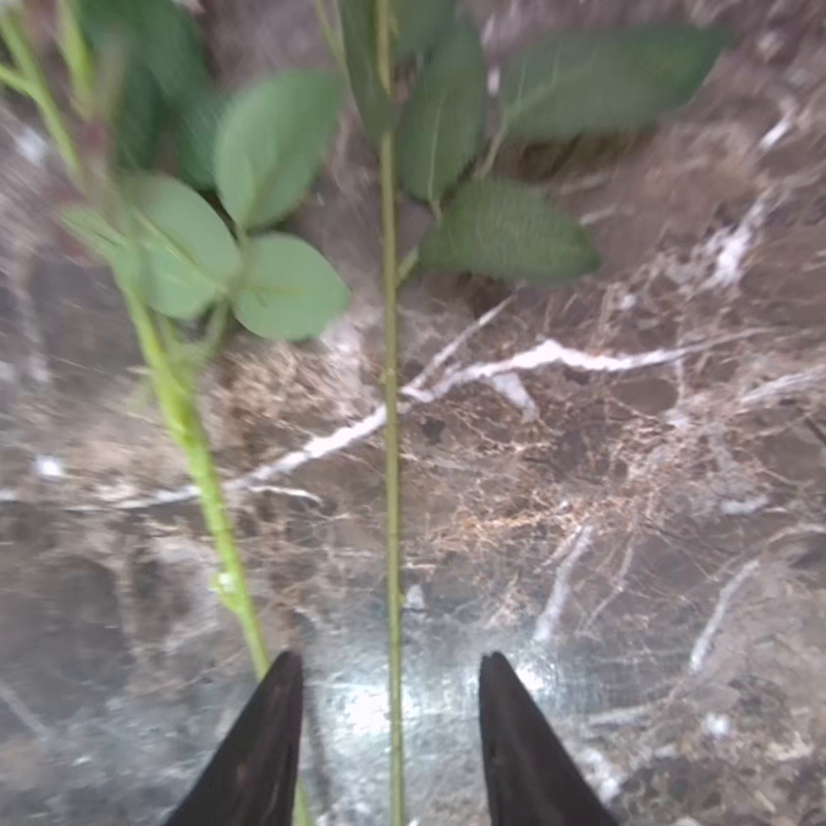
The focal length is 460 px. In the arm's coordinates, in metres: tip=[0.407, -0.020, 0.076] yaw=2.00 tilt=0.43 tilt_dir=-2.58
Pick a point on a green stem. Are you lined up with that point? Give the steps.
Green stem: pixel (393, 626)
Going straight down, the gripper lands at: (400, 560)
Error right in the picture ≈ -0.002 m
Error up in the picture ≈ -0.022 m
Picture right, in the arm's axes = (cos(yaw), sin(yaw)) = (cos(2.00), sin(2.00)) = (-0.416, 0.909)
Picture up, in the arm's axes = (-sin(yaw), cos(yaw)) = (-0.909, -0.416)
Move = error right × picture right + error up × picture up = -0.002 × (-0.416, 0.909) + (-0.022) × (-0.909, -0.416) = (0.021, 0.007) m
Target = tip + move = (0.407, -0.020) + (0.021, 0.007) = (0.428, -0.013) m
Length of the move = √(0.021² + 0.007²) = 0.022 m
Lined up (within 0.02 m)? 0.022 ≥ 0.02, so no
